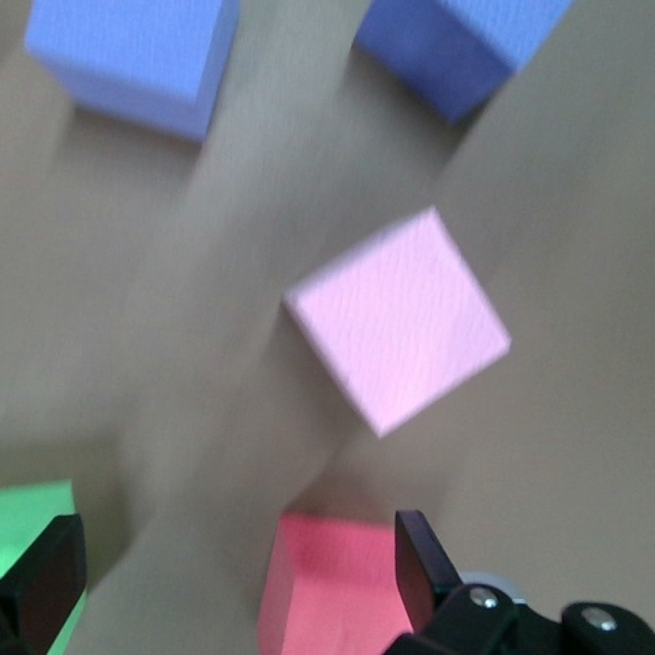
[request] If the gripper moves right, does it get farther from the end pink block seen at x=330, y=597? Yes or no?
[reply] no
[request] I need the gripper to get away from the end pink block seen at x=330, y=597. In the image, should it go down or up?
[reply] up
